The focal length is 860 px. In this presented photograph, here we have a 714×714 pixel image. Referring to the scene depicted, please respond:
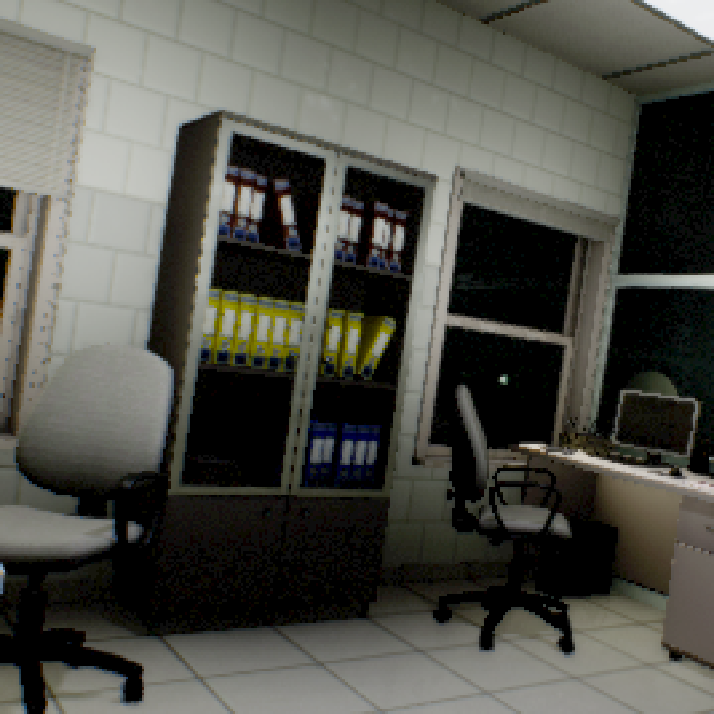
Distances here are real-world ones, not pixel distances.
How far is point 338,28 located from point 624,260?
2.39m

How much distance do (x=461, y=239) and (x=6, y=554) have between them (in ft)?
10.5

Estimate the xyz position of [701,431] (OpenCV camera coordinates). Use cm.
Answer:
(208, 45, 485)

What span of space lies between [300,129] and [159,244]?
0.93m

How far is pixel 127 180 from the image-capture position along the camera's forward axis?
414 centimetres

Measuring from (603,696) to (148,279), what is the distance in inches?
109

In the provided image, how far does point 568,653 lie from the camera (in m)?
3.99

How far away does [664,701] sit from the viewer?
348 cm

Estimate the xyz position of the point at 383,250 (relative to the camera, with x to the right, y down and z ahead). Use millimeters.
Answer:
(164, -536, 4337)

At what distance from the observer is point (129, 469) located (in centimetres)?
329

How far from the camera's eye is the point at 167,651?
3.66 m

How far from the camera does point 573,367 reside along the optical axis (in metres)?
5.66

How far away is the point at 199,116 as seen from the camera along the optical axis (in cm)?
426

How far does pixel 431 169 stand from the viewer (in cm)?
489

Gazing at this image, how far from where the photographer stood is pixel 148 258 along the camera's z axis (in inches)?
166

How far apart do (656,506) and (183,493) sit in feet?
9.09

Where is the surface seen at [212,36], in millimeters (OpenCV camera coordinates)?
(-637, -1516, 4262)

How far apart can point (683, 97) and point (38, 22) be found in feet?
12.1
